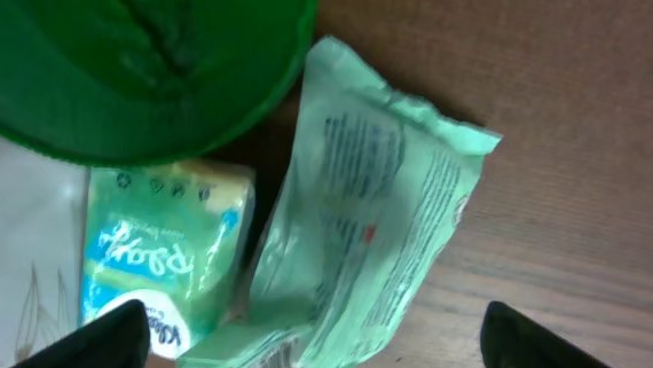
the green-lidded jar near column 130, row 49 observed depth: 57 mm
point column 245, row 244 z-depth: 134 mm
the pale green pouch near column 371, row 198 z-depth: 116 mm
measured distance the green-lidded jar near column 130, row 49 to the pale green pouch near column 371, row 198: 79 mm
measured depth of point column 544, row 37: 144 mm
line length point column 8, row 44 to point column 544, row 37: 163 mm
